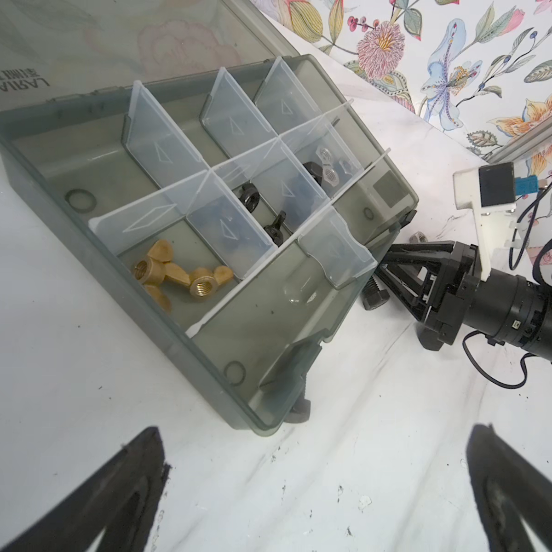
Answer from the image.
- side offset from the jaws to the black bolt at (375,296): right 2.3 inches
- the grey organizer box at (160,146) vertical offset from gripper line, gripper frame: up 2.5 inches
- end effector approach offset of the black bolt at (375,296): 7.9 inches
- the grey organizer box offset from gripper (L/R): left 3.9 inches
- the grey organizer box forward offset from the jaw tips along the gripper's pointing direction: 6.0 inches
